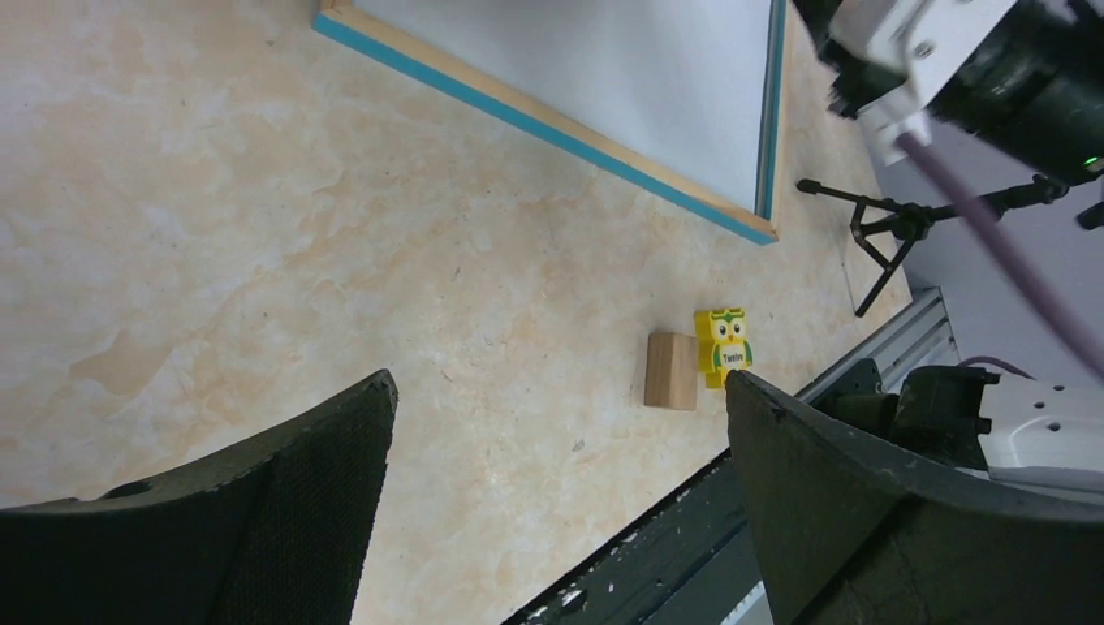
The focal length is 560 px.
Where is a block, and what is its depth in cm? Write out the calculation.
Location: (672, 348)
Edge pixels: (671, 332), (671, 408)
Span in pixels = 408 − 332 = 76 px
Real span ≈ 6.0 cm
Distance from the camera = focal length × real span ÷ span in pixels = 560 × 6.0 ÷ 76 = 44.2 cm
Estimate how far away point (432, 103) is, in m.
0.388
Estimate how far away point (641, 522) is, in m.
0.452
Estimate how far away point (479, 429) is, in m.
0.382
